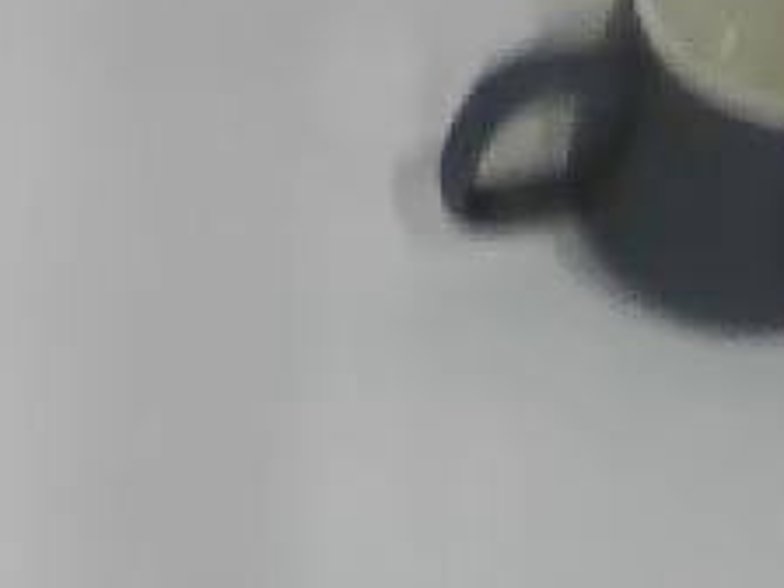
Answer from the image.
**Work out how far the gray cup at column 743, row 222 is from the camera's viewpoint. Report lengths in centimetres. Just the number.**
36.7

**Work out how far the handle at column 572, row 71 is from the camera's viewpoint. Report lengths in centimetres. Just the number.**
37.3

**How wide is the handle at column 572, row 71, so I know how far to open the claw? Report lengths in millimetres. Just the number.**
36

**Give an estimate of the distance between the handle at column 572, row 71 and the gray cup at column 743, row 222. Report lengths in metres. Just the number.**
0.049

